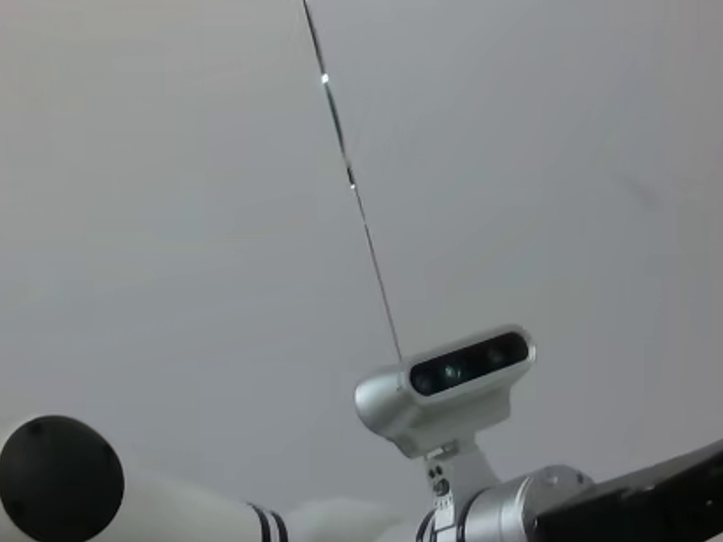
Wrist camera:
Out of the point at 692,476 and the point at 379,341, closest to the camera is the point at 692,476.
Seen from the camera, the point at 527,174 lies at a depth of 0.895 m.
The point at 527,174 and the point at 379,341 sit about 0.188 m from each other.
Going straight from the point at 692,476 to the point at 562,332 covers 0.413 m.
